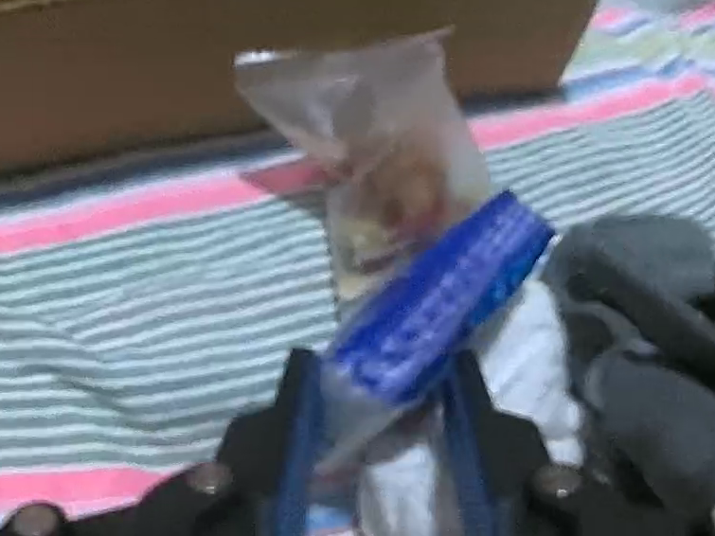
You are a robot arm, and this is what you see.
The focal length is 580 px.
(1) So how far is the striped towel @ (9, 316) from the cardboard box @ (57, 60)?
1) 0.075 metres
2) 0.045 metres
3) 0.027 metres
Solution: 1
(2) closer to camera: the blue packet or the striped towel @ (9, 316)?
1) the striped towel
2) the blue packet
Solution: 2
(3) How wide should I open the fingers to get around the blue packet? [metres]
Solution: 0.022 metres
